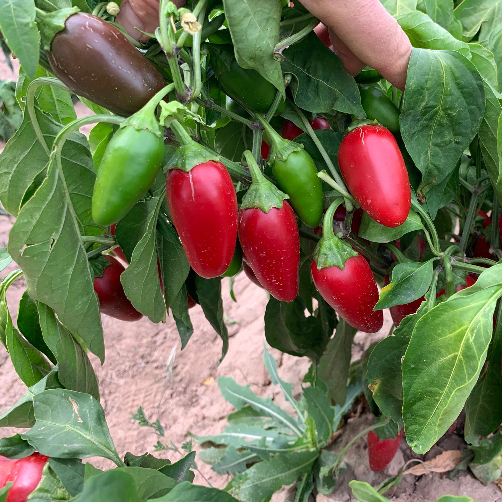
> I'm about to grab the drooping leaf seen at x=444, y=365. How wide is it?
About 3.6 cm.
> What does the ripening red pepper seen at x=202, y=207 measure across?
About 3.1 cm.
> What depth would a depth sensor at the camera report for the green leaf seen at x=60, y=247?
About 34.0 cm.
